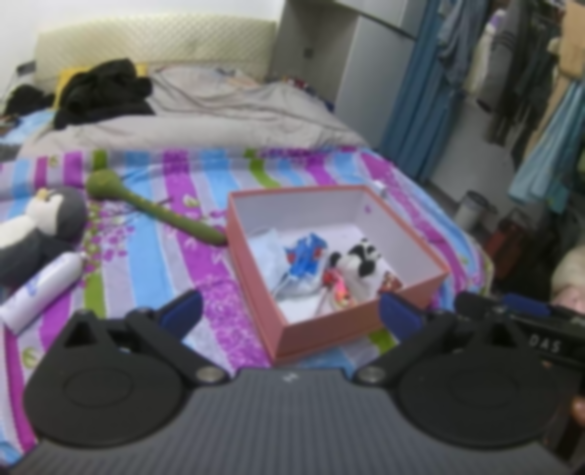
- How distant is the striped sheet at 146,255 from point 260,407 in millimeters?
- around 533 millimeters
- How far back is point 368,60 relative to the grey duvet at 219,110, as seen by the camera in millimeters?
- around 802 millimeters
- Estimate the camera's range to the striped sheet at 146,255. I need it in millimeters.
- around 497 millimeters
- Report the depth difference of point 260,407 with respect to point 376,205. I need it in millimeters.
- around -578 millimeters
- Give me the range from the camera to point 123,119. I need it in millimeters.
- around 787 millimeters
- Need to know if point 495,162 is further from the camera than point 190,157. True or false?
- true
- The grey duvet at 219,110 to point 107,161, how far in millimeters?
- around 539 millimeters
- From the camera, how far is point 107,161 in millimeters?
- around 637 millimeters
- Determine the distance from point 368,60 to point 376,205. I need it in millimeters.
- around 1810 millimeters
